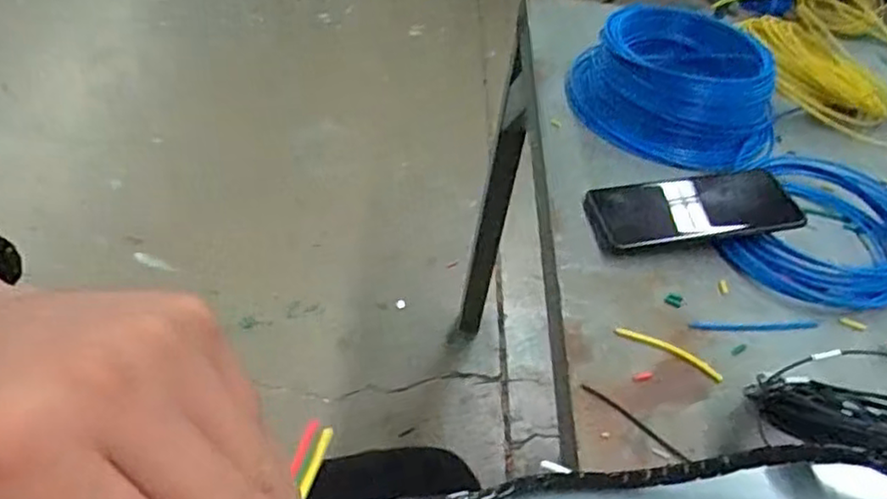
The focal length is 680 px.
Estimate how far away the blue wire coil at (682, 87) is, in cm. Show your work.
Edge pixels: (565, 87), (775, 87)
Actual size parallel to the image plane ~ 21.0 cm
Apparent size = 775 - 565 = 210 px
Distance from the camera = focal length * actual size / apparent size = 680 * 21.0 / 210 = 68.0 cm
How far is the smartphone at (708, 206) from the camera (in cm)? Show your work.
Edge pixels: (589, 224), (791, 198)
Actual size parallel to the image plane ~ 17.4 cm
Apparent size = sqrt((791 - 589)**2 + (224 - 198)**2) = 204 px
Distance from the camera = focal length * actual size / apparent size = 680 * 17.4 / 204 = 58.0 cm
